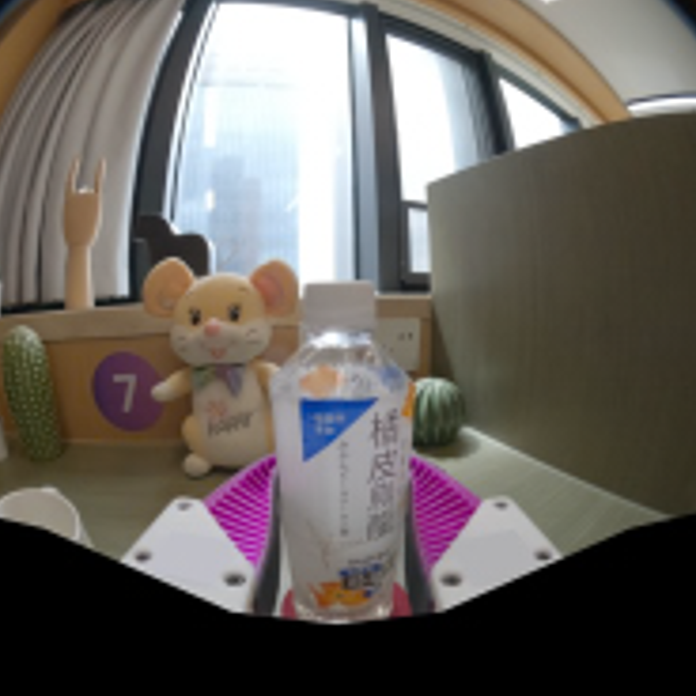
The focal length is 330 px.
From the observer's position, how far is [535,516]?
0.26 metres

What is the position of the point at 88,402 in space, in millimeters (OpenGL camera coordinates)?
(-377, -89, -368)

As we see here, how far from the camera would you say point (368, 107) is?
982 mm

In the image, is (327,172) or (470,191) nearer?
(470,191)

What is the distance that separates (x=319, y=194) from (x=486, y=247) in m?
0.84

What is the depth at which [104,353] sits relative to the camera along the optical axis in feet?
1.21

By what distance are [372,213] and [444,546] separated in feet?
3.64

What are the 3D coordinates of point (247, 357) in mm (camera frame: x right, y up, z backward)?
(-113, -12, -364)

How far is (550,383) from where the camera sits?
1.116 feet

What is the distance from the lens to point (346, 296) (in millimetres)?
117

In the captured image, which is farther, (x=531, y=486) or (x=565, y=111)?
(x=565, y=111)

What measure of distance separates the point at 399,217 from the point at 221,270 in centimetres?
62.6

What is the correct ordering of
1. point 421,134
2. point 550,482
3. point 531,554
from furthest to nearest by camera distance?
1. point 421,134
2. point 550,482
3. point 531,554

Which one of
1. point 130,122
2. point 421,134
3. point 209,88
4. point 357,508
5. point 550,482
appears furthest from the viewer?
point 421,134

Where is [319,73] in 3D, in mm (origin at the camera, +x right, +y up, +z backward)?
(-106, 1101, -989)

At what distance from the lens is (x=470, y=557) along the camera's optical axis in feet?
0.24

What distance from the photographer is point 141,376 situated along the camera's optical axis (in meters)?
0.40

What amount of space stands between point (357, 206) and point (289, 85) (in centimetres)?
57.1

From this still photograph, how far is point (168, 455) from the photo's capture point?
386 mm

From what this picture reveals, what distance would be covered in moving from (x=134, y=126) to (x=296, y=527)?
0.96m

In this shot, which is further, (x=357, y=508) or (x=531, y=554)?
(x=357, y=508)

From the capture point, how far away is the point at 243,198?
3.168 feet
